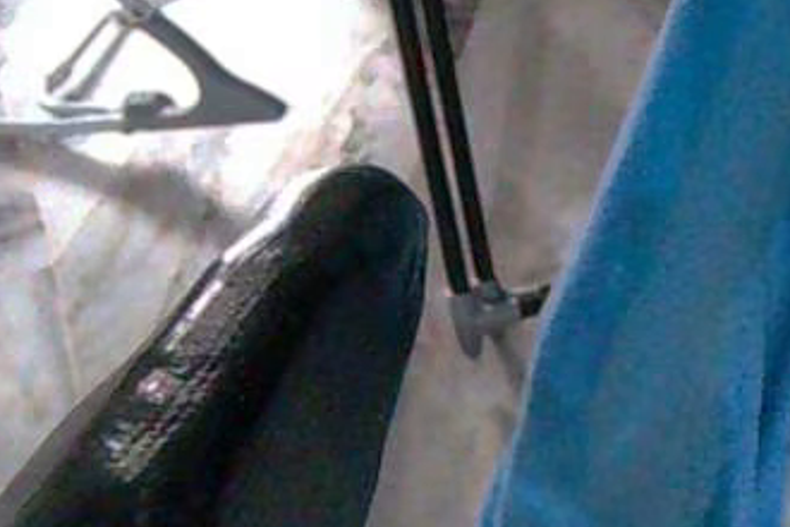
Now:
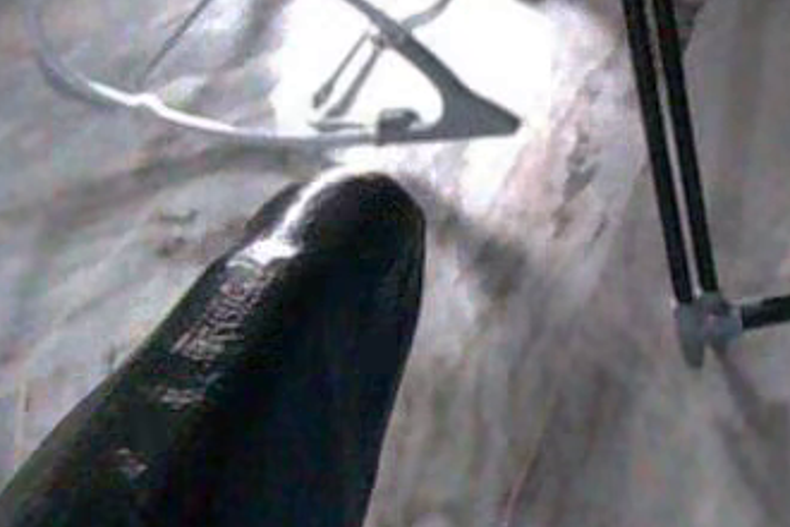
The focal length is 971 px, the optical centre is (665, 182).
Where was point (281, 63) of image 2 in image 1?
[8, 41]
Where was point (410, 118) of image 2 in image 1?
[162, 103]
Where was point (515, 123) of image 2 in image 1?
[282, 108]
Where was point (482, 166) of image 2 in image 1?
[246, 155]
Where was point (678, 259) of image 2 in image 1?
[453, 248]
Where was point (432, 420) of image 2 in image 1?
hidden
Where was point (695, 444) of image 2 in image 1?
[472, 437]
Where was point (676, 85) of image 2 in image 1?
[447, 68]
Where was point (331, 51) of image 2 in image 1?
[69, 29]
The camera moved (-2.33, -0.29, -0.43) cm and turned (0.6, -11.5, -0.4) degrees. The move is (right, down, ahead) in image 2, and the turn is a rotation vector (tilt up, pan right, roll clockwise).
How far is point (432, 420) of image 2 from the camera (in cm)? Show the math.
In image 1: hidden, so can't triangulate
Depth ≈ 83.7 cm
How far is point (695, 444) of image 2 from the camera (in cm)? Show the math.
In image 1: (472, 437)
Lens distortion: small
Without the rotation = (472, 437) rotated by (-0.6, 11.5, 0.4) degrees = (667, 442)
Disparity in x = 667 − 695 = -28 px
Pixels from centre = 667 − 665 = 2 px
Depth = (focal length × move right − pixels from centre × move ahead) / disparity = (971 × (-2.33) − 2 × (-0.43)) / (-28) = (-2262.43 − (-0.86)) / (-28) = -2261.57 / (-28) = 80.8 cm
